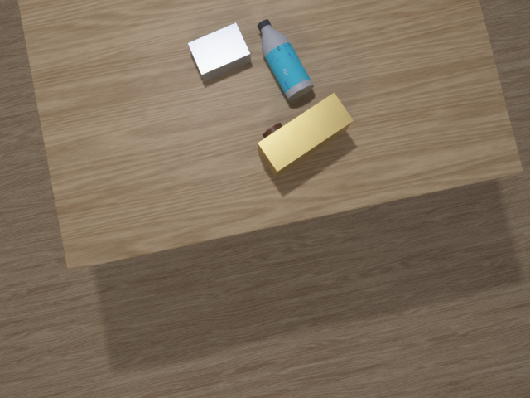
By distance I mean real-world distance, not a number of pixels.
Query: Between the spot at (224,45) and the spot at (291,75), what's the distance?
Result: about 171 millimeters
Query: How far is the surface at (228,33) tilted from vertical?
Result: about 90 deg
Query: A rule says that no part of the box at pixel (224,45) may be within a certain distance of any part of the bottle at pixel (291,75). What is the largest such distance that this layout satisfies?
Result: about 29 millimeters
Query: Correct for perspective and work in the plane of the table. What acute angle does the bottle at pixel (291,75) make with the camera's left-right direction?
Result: about 62 deg
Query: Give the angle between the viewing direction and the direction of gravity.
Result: about 5 deg
